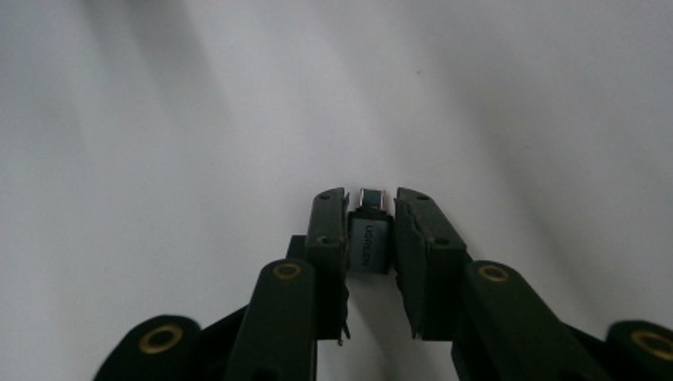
Camera-to-point [381, 215] range?

9.0 centimeters

checking depth order, the small grey adapter @ [369, 238] or point [53, 165] nearer the camera?

the small grey adapter @ [369, 238]

What is the direct line distance between the small grey adapter @ [369, 238] and point [153, 65]?

11.1 centimeters

how far away is point [405, 316] from the camera in this shot

10.7 centimeters

Which lies at a shorter distance from the camera: point [153, 65] or point [654, 205]?

point [654, 205]

Looking at this photo, what's the depth of point [510, 29]?

12.7 centimeters

